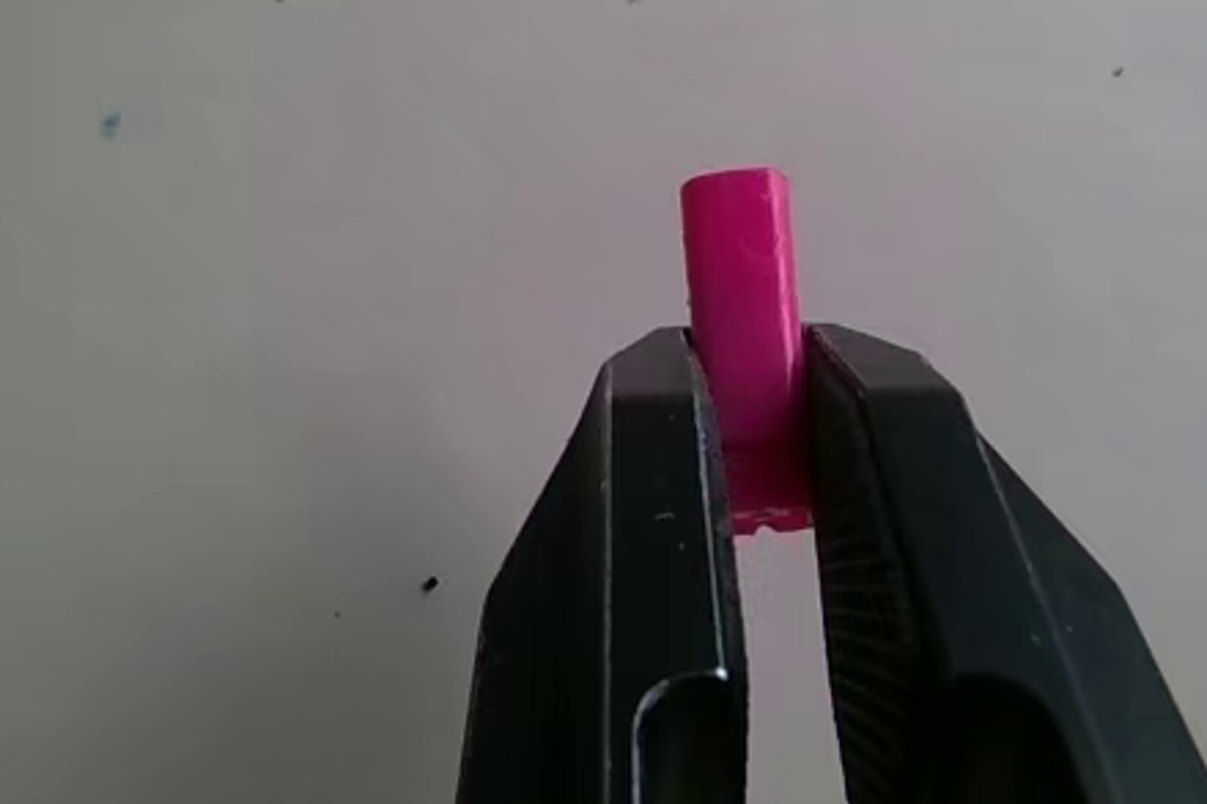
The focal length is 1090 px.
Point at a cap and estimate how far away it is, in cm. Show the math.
Location: (744, 319)
Endpoints: (733, 171), (763, 524)
Span in pixels = sqrt((763 - 733)**2 + (524 - 171)**2) = 354 px
True span ~ 3.1 cm
Depth = focal length * true span / span in pixels = 1090 * 3.1 / 354 = 9.5 cm
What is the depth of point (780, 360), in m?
0.092
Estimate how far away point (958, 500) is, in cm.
6.7
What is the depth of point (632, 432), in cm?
7.4
